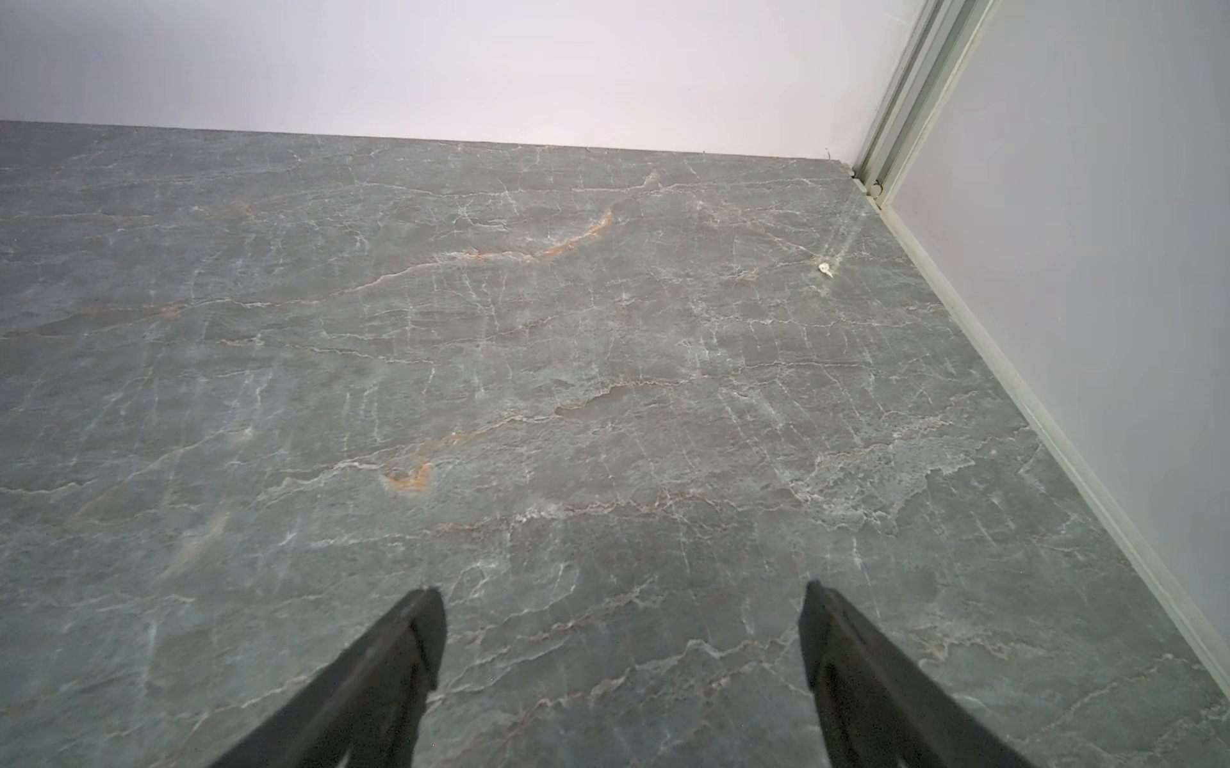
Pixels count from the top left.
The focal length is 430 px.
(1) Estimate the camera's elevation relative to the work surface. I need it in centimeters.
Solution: About 17 cm.
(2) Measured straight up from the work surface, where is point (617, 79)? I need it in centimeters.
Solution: About 6 cm.
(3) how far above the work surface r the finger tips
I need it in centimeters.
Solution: About 7 cm.
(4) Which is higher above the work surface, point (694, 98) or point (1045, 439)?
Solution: Point (694, 98).
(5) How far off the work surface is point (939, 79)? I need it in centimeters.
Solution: About 7 cm.
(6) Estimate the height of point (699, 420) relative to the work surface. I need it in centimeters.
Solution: About 0 cm.
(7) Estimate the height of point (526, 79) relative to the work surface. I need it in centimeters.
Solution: About 5 cm.
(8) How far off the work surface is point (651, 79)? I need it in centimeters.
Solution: About 6 cm.
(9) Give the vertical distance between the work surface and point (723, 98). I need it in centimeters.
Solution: About 4 cm.
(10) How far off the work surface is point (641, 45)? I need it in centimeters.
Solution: About 8 cm.
